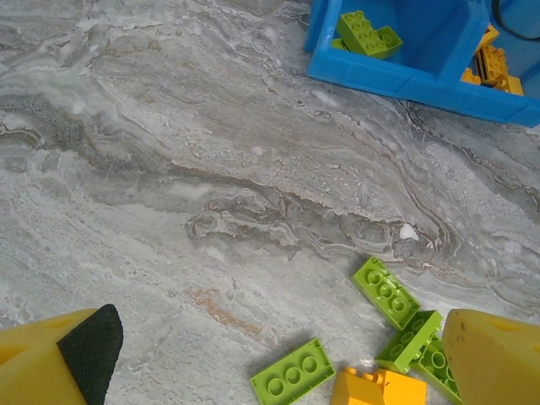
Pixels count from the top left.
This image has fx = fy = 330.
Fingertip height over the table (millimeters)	197
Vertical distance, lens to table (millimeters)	293
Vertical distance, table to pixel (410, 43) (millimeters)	23
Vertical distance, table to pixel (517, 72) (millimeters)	34
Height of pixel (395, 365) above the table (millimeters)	29
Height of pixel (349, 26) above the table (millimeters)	38
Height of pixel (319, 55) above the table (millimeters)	54
